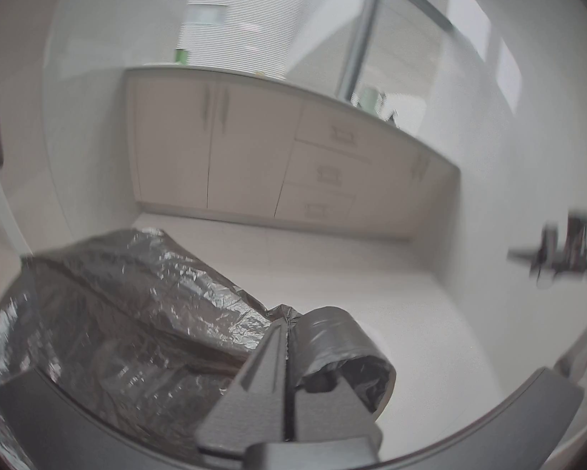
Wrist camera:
Q: What is the direct line distance between the surface at x=312, y=67 and the surface at x=319, y=73? I need it in mm. A rough figure will do.
A: Around 66 millimeters.
Q: What is the direct line distance between the surface at x=402, y=201 and the surface at x=402, y=72? I need it in mm. A rough figure will do.
A: Around 1076 millimeters.
Q: What is the direct line distance between the surface at x=185, y=140 and the surface at x=231, y=88? I need it in mm. A rough figure will do.
A: Around 303 millimeters.
Q: From this vantage point, how far off is the surface at x=231, y=88? I need it in mm. A rough figure will do.
A: Maybe 597 millimeters.
Q: Is the surface at x=185, y=140 farther from the camera than the surface at x=312, y=67, or is it the other way around?
A: The surface at x=312, y=67 is farther.
